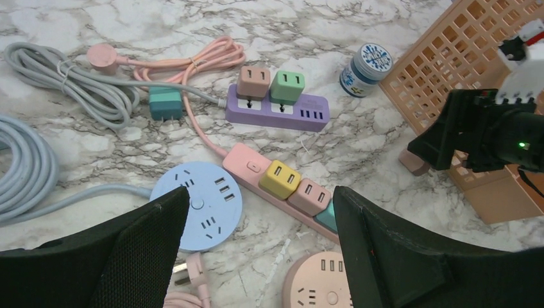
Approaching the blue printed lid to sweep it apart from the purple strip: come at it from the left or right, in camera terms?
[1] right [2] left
[2]
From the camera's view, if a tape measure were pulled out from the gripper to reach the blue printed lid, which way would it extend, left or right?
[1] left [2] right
[2]
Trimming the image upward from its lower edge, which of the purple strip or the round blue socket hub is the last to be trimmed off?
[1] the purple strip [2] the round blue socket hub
[1]
